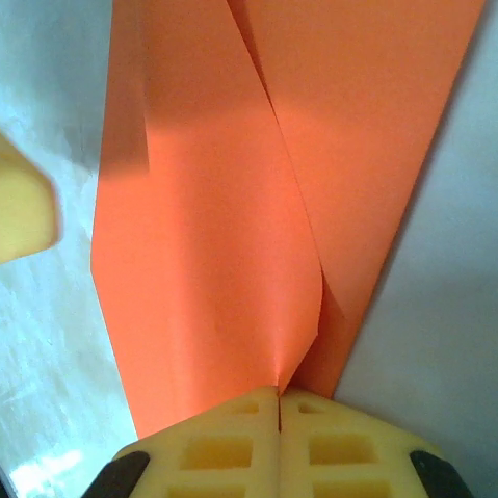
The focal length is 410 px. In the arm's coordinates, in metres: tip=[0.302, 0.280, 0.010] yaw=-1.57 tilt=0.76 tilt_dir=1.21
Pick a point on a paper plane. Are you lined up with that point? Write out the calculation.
Paper plane: at (202, 239)
Going straight down, the gripper lands at: (284, 404)
Gap right in the picture ~ -0.021 m
Gap up in the picture ~ 0.037 m
Picture right, in the arm's axes = (cos(yaw), sin(yaw)) = (cos(-1.57), sin(-1.57)) = (0.001, -1.000)
Picture up, in the arm's axes = (-sin(yaw), cos(yaw)) = (1.000, 0.001)
Move = gap right * picture right + gap up * picture up = -0.021 * (0.001, -1.000) + 0.037 * (1.000, 0.001) = (0.037, 0.021) m
Goal = tip + move = (0.302, 0.280) + (0.037, 0.021) = (0.339, 0.301) m
Length of the move = sqrt(0.037**2 + 0.021**2) = 0.043 m
Lined up (within 0.02 m)? 0.043 >= 0.02, so no
